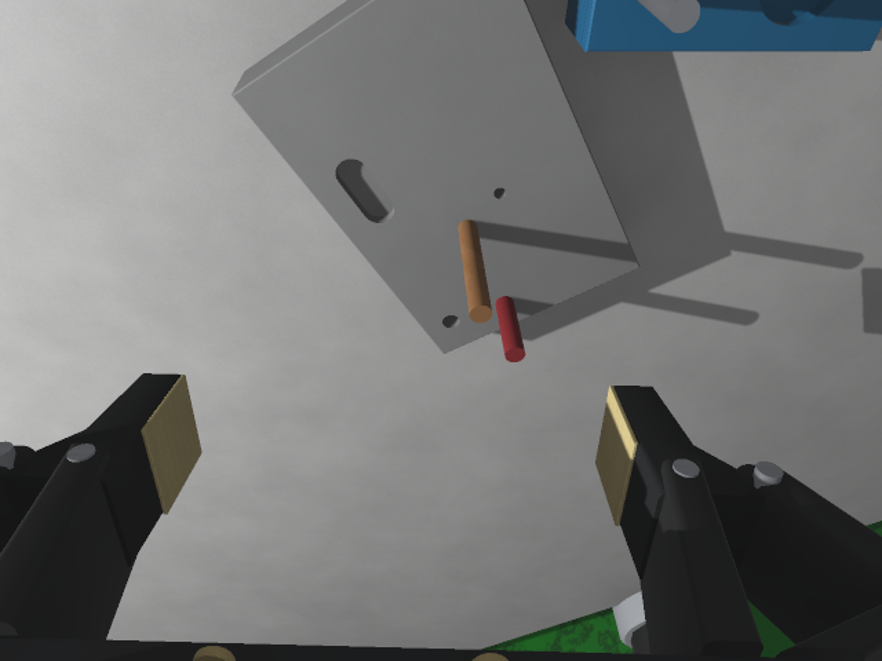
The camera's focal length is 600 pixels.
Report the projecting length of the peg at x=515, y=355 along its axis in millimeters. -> 29
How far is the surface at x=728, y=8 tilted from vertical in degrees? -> 90
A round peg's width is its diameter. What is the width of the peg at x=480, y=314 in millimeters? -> 7
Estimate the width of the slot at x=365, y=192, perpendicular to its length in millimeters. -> 11
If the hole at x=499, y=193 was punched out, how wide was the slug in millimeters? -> 4
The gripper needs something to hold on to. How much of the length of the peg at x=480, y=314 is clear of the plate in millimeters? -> 47
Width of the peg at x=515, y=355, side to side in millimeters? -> 7
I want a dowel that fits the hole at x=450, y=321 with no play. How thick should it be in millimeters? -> 7
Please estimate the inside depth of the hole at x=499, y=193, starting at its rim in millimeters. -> 7
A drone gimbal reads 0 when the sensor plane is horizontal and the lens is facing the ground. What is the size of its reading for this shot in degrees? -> 42
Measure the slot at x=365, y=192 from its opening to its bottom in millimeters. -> 4
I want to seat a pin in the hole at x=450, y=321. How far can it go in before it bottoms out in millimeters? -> 7
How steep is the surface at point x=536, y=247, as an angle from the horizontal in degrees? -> 0
